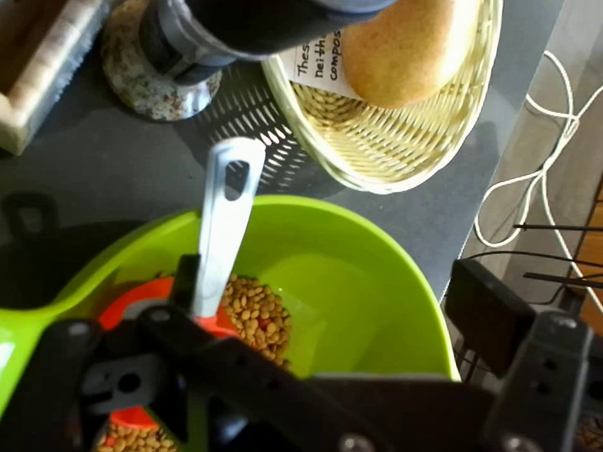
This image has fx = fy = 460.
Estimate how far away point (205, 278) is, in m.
0.151
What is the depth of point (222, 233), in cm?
15.0
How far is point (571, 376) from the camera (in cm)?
8.8
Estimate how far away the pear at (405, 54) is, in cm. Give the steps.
Physical size: about 6.2 cm
Edges: (342, 54), (468, 54)
Size in the image = 468 - 342 = 126 px
Depth = focal length * physical size / size in the image = 460 * 6.2 / 126 = 22.6 cm
